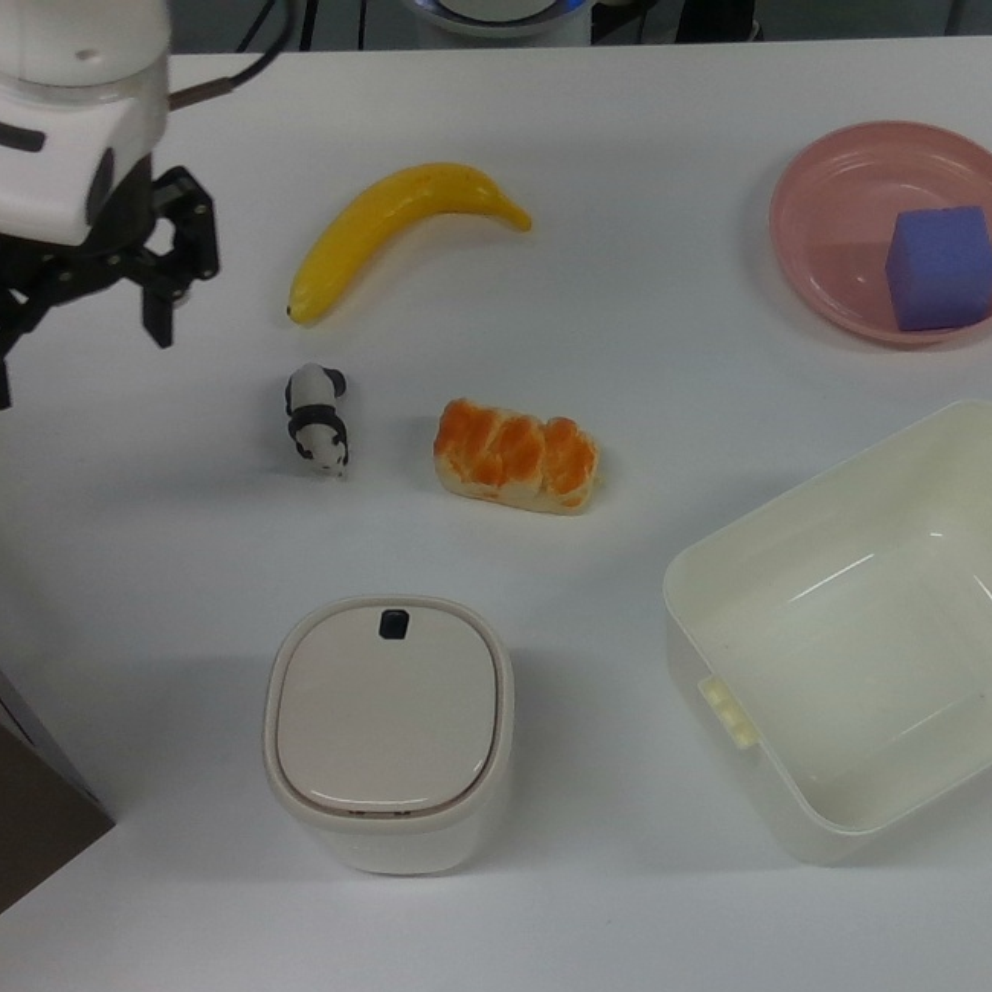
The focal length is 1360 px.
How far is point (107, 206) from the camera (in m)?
0.60
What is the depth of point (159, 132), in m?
0.59
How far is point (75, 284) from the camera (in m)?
0.67
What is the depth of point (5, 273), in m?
0.63
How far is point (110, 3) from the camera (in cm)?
51.7
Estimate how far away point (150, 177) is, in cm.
62.2
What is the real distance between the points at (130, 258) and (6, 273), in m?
0.06
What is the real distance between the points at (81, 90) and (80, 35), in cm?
2.3
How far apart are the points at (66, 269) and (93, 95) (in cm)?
12.3
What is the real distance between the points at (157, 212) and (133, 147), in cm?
10.7
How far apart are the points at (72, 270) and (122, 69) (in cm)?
13.3
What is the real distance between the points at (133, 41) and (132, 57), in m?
0.006
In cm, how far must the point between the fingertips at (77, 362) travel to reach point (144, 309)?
4.6
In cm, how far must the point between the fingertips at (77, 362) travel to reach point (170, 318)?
5.4
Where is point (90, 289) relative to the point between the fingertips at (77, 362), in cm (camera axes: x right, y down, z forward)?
2.7, -2.9, -5.3
